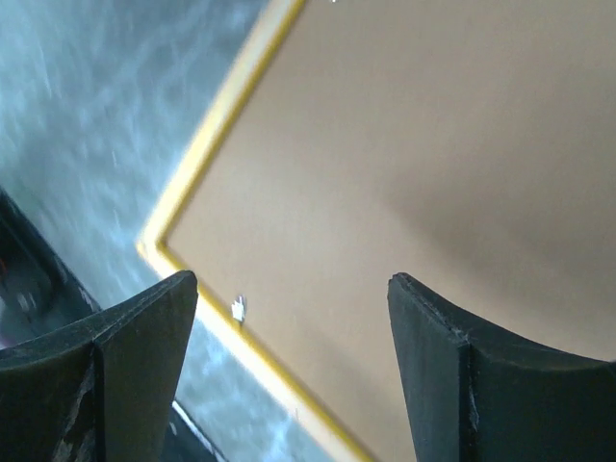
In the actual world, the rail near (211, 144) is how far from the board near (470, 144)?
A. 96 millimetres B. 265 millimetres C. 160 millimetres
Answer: C
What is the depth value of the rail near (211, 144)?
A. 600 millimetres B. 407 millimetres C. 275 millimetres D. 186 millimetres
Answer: C
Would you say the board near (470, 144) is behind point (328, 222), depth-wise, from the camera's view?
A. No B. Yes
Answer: A
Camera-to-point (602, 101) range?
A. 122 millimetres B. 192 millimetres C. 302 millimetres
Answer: B
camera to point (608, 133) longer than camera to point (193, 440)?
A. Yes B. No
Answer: B
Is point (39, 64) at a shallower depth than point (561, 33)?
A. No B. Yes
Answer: A
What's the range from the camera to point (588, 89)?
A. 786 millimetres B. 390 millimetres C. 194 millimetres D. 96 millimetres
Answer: C
